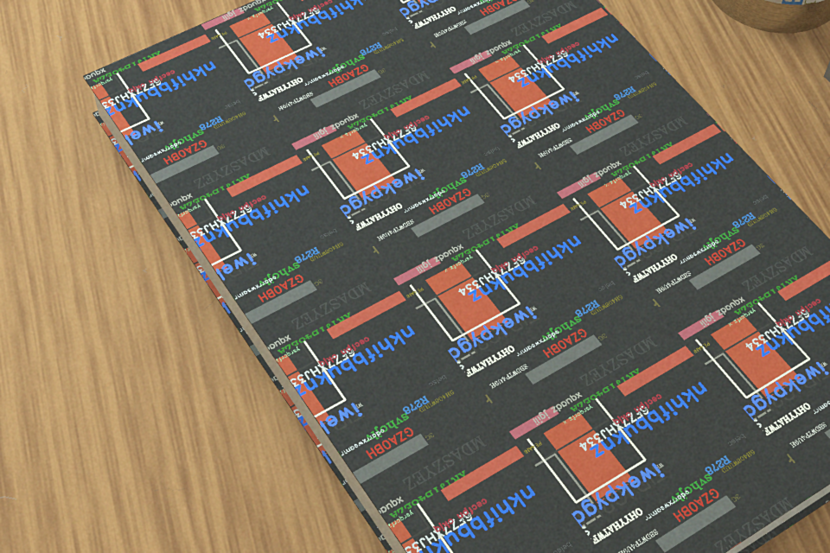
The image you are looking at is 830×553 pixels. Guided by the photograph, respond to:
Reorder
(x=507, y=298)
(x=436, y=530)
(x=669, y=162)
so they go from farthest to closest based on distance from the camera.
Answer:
(x=669, y=162) → (x=507, y=298) → (x=436, y=530)

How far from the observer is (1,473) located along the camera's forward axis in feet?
1.380

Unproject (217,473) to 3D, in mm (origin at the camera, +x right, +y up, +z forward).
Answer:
(-59, -59, 422)

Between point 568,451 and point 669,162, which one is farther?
point 669,162

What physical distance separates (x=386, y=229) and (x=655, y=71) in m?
0.113

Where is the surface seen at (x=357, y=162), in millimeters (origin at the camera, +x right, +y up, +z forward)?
(-19, 37, 462)

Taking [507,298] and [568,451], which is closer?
[568,451]

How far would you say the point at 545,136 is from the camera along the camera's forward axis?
469mm

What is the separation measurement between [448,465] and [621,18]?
20.5cm

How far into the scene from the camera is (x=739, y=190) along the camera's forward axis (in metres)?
0.459

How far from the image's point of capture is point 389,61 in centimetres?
48.6

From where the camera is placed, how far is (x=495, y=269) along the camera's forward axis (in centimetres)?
44.0

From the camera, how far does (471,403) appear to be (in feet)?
1.358

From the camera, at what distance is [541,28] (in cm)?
49.5

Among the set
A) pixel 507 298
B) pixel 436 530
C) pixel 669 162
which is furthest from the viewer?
pixel 669 162

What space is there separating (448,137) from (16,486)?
0.572 feet

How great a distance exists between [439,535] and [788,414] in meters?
0.109

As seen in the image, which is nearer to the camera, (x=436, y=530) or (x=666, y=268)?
(x=436, y=530)

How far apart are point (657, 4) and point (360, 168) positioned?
0.145 m

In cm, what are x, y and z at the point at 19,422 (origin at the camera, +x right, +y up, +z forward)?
(-11.9, -4.4, 43.0)

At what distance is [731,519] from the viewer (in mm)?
396

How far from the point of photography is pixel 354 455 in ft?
1.325

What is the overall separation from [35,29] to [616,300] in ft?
0.776
